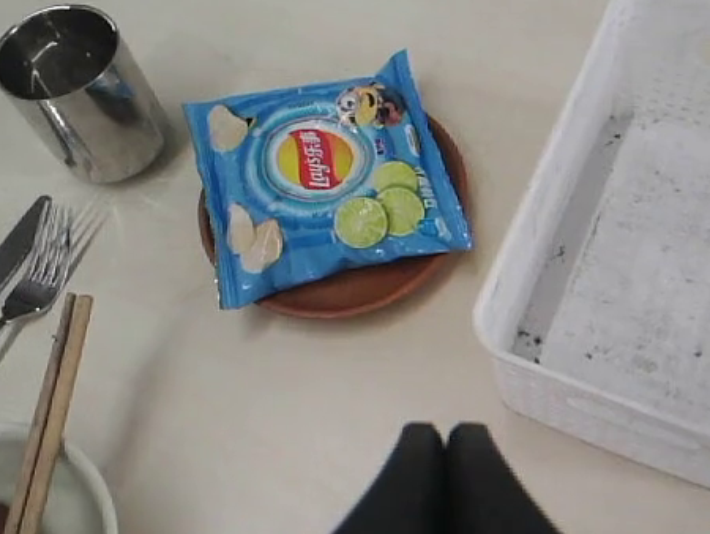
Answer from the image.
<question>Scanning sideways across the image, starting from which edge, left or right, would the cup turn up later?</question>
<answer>right</answer>
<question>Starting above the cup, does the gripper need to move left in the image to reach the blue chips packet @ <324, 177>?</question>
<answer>no</answer>
